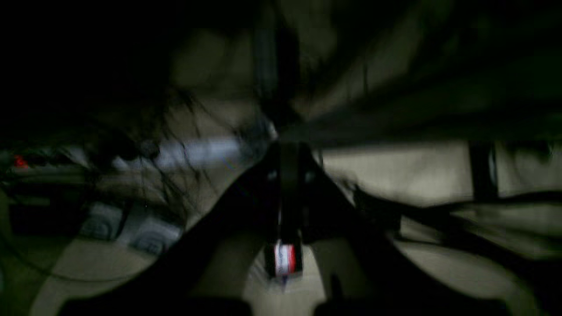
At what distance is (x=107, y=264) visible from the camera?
571mm

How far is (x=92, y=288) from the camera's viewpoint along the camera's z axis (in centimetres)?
56.0

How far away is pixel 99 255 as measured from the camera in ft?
1.853
